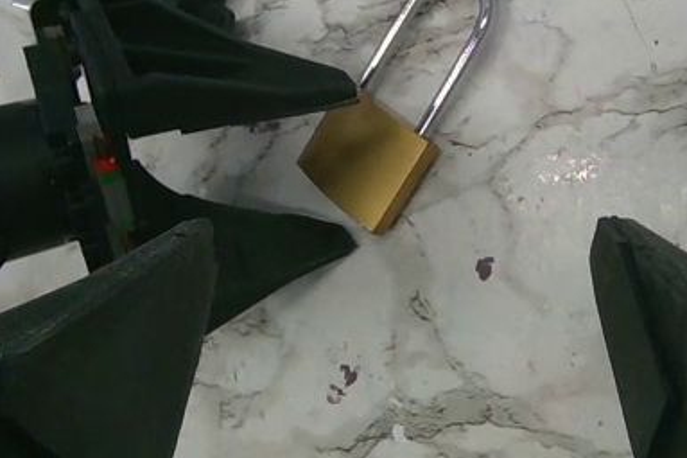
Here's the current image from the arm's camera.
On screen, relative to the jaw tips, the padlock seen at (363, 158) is higher.
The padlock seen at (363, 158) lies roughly 0.151 m from the fingertips.
